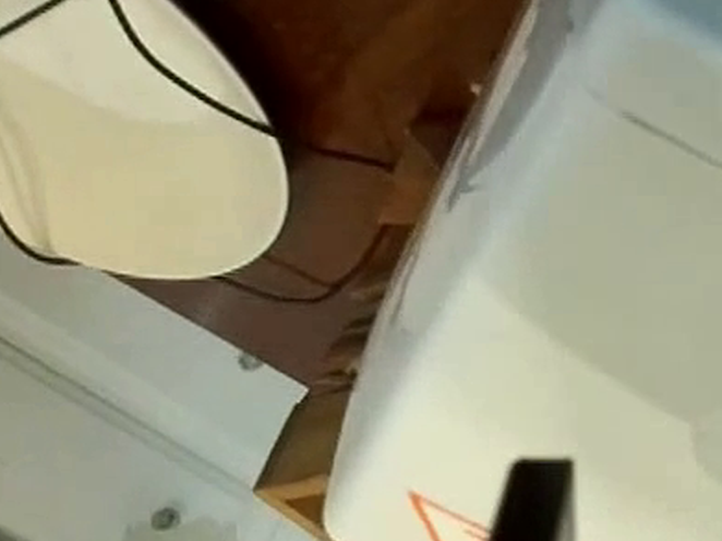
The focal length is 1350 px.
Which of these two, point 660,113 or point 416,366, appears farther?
point 416,366

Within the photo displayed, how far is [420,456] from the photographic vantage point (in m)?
0.313

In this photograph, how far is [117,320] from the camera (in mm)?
1871

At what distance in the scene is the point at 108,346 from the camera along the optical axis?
1851mm

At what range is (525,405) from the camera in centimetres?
27.7

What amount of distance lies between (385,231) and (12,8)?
16.4 cm

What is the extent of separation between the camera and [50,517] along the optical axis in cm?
173.6

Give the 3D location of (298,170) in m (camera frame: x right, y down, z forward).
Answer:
(-0.024, -0.041, 0.591)

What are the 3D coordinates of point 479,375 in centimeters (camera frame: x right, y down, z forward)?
(2.4, 2.1, 27.5)

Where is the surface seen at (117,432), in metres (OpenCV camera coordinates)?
(-0.296, 0.207, 1.810)

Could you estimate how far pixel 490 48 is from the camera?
0.490 meters

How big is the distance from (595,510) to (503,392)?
46 mm

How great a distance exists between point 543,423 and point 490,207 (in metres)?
0.064

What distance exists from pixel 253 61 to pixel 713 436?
0.331 metres

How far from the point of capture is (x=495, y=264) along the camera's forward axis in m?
0.242

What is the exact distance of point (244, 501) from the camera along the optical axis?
1841 mm

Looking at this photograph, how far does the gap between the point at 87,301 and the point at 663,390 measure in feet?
5.433

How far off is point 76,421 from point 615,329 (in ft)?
5.282

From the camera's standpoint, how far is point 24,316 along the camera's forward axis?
5.962ft
